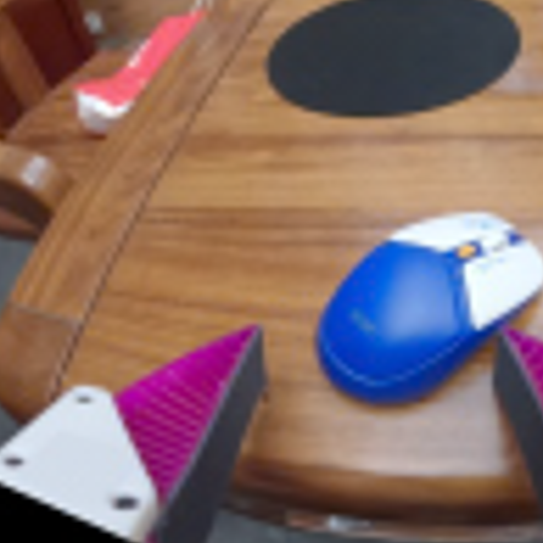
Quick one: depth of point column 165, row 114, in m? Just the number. 0.383
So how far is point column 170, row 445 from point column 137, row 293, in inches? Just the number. 7.2
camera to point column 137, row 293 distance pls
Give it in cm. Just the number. 27.8
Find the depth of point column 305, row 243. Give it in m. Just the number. 0.264
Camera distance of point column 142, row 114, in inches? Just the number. 15.5
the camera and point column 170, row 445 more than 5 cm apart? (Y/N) Y
